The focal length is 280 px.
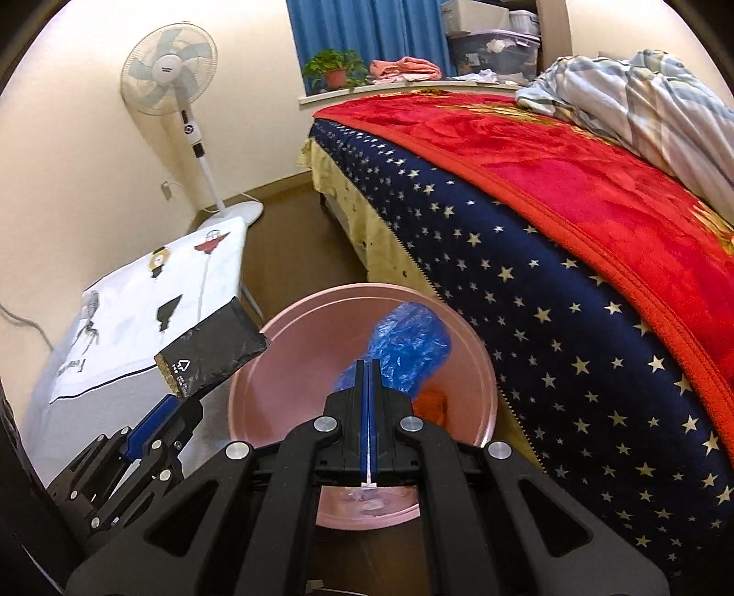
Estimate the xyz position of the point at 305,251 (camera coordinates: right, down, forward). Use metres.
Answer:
(-0.230, -0.190, 1.044)

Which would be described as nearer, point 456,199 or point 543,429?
point 543,429

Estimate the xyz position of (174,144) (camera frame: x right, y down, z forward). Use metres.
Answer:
(-1.017, -0.832, 1.057)

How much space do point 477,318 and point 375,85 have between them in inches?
62.55

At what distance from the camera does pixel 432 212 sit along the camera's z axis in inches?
9.78

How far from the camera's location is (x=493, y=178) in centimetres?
20.2

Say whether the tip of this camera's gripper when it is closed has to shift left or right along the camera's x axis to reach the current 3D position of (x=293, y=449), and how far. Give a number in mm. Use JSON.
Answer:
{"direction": "left", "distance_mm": 21}

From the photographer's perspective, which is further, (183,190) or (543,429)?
(183,190)

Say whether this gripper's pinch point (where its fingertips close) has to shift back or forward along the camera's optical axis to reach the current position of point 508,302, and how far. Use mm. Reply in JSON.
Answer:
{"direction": "forward", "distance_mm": 52}

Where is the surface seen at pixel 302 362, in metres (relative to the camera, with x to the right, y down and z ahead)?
(-0.079, 0.076, 0.337)

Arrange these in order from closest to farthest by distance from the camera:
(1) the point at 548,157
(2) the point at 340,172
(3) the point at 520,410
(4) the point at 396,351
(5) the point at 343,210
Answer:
(4) the point at 396,351 < (3) the point at 520,410 < (1) the point at 548,157 < (2) the point at 340,172 < (5) the point at 343,210

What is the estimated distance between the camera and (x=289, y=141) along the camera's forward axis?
1.316 m

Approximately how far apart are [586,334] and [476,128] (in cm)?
29.6

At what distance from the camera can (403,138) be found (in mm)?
323

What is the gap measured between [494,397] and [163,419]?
240mm

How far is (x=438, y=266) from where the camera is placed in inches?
10.73

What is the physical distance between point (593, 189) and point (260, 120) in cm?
151.4

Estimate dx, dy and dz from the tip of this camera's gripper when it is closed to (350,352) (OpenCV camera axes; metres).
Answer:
(-0.022, 0.032, 0.242)

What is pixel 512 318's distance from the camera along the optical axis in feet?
0.599

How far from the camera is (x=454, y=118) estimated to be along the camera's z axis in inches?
12.78

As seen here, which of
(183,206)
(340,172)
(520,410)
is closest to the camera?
(520,410)

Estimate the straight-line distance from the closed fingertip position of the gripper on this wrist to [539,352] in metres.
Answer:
0.119

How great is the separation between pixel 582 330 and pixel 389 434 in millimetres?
122

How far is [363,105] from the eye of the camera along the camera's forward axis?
654 millimetres

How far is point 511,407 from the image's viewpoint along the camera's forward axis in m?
0.202

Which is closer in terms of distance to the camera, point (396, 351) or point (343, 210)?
point (396, 351)

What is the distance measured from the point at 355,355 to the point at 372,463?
310 millimetres
